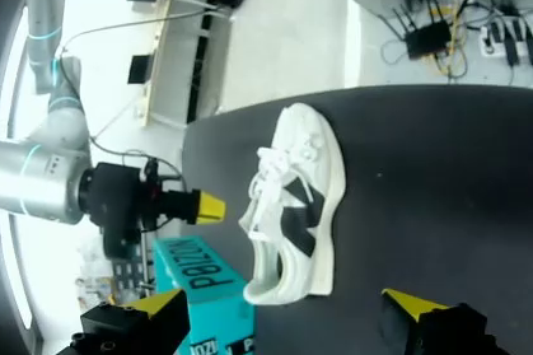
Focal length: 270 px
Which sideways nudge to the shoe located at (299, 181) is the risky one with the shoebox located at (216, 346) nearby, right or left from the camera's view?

left

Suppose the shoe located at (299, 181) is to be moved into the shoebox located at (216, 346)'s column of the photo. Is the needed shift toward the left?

yes

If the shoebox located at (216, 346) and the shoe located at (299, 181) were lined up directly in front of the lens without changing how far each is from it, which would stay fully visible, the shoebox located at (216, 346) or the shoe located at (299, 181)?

the shoe

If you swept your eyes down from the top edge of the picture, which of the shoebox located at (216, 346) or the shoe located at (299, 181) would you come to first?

the shoe

